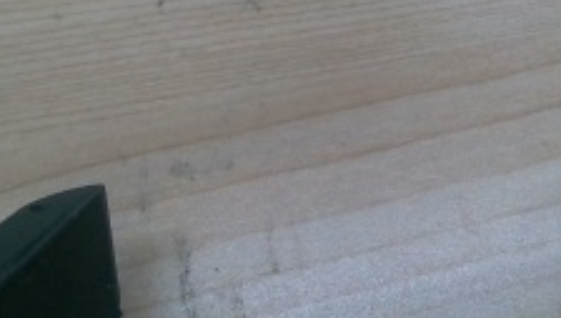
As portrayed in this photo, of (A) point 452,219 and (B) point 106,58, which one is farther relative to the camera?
(B) point 106,58

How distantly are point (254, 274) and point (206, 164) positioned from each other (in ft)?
0.08

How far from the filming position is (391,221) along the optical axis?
0.345ft

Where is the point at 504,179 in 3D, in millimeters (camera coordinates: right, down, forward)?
(46, 4, 107)

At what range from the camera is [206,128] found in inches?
4.62

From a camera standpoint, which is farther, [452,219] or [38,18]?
[38,18]

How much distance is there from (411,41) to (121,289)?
0.267 feet

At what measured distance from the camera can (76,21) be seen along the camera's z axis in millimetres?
133

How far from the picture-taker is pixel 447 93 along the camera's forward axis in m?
0.12

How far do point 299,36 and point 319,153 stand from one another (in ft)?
0.10

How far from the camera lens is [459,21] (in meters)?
0.12

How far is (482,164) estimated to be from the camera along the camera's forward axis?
0.357 ft

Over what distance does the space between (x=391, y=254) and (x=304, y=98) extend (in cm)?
3.9

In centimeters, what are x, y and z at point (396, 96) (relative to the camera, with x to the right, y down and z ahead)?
(2.6, -1.4, 11.7)

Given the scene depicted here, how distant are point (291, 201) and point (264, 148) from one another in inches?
0.52

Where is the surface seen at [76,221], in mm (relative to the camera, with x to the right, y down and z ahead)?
(-29, 9, 79)

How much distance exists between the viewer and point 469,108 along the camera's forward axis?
115 millimetres

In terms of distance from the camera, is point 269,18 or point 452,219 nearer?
point 452,219

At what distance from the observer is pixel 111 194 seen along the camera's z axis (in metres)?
0.11

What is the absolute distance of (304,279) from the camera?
3.99 inches

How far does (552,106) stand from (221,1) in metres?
0.08
